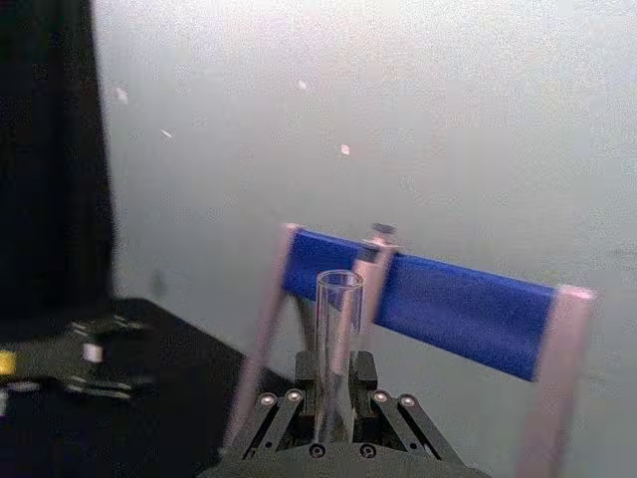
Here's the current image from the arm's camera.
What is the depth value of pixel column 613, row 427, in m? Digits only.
0.354
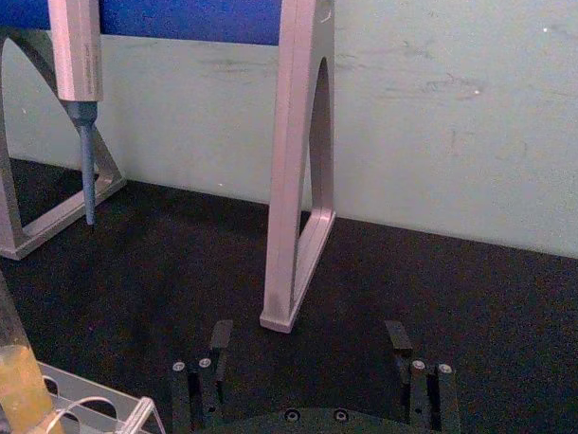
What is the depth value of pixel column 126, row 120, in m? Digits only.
0.460
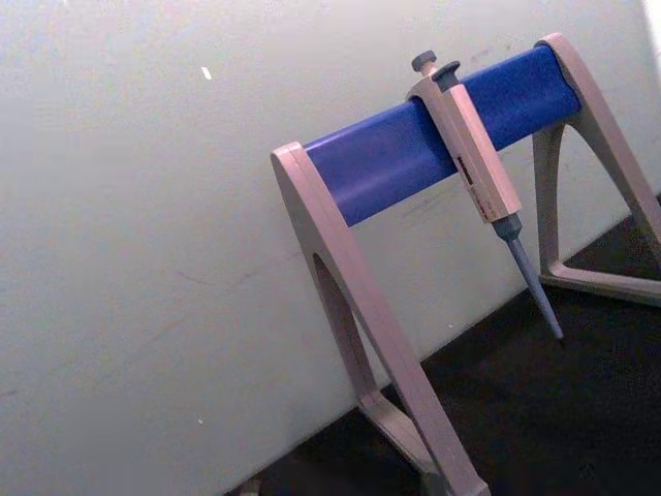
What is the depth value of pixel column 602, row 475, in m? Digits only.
0.224
